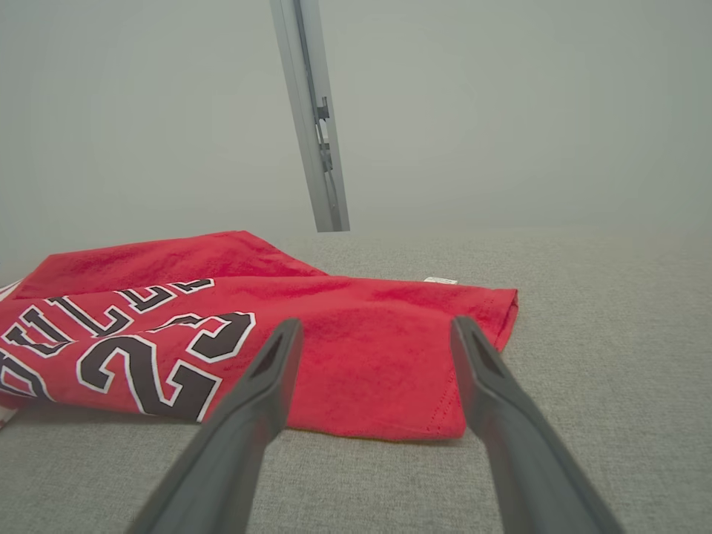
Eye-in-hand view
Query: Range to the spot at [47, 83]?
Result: 743 millimetres.
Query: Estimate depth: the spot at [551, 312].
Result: 265 millimetres.
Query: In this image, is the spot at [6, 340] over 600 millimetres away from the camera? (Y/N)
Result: N.
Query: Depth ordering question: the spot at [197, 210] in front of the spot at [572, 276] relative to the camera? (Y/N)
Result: N.
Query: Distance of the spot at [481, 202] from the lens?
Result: 705 millimetres.
